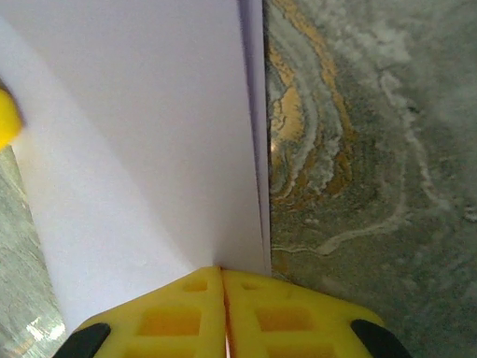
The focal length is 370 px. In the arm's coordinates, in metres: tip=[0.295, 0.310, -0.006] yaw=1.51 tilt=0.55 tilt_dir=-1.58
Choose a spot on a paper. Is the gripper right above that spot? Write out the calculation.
Paper: at (105, 21)
Where the gripper would land: (233, 282)
Gap right in the picture ≈ -0.027 m
Gap up in the picture ≈ 0.063 m
Picture right, in the arm's axes = (cos(yaw), sin(yaw)) = (cos(1.51), sin(1.51)) = (0.061, 0.998)
Picture up, in the arm's axes = (-sin(yaw), cos(yaw)) = (-0.998, 0.061)
Move = gap right · picture right + gap up · picture up = -0.027 · (0.061, 0.998) + 0.063 · (-0.998, 0.061) = (-0.065, -0.023) m
Target = tip + move = (0.295, 0.310) + (-0.065, -0.023) = (0.230, 0.287) m
Length of the move = √((-0.065)² + (-0.023)²) = 0.069 m
Lined up (within 0.02 m)? 0.069 ≥ 0.02, so no
